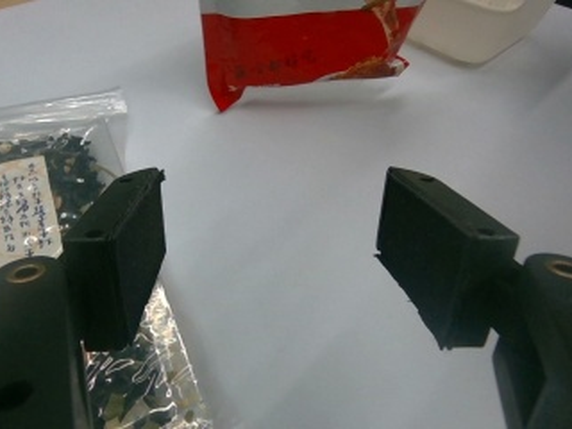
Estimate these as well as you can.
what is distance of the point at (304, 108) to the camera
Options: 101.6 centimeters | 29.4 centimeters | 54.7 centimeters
29.4 centimeters
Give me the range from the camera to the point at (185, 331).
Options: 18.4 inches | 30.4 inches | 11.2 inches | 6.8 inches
6.8 inches
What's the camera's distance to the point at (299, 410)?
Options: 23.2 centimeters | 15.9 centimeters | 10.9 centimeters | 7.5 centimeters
15.9 centimeters
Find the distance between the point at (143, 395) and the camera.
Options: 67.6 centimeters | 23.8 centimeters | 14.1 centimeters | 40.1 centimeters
14.1 centimeters
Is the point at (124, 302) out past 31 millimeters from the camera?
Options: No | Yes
Yes
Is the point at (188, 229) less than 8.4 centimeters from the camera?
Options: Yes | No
No
